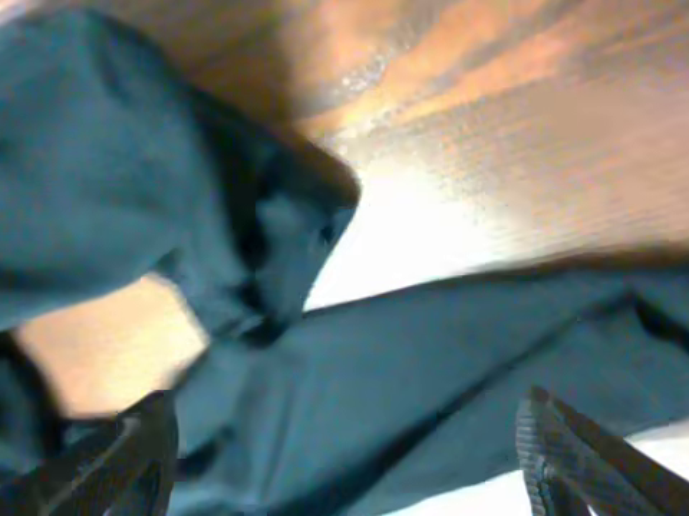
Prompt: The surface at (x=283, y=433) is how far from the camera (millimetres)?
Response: That's 254 mm.

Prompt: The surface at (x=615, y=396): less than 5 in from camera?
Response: no

